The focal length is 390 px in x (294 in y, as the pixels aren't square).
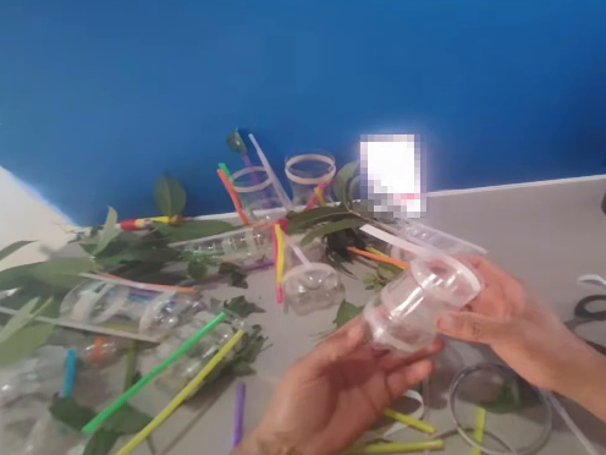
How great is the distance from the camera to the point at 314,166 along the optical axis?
0.506m

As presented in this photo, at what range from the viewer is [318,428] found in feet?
1.077

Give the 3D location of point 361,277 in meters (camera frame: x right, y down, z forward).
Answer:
(0.074, 0.080, 0.497)

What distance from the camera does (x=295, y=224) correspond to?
53.6cm

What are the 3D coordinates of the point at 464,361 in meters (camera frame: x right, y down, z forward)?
(0.154, 0.168, 0.387)

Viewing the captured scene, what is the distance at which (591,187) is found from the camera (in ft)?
1.631

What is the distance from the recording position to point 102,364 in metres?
0.494

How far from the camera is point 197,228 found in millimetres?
670

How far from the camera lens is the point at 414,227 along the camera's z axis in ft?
1.536

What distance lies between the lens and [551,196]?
51.7cm

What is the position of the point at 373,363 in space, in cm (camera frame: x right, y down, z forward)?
(6.4, 15.1, 36.8)

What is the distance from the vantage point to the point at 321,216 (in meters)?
0.526
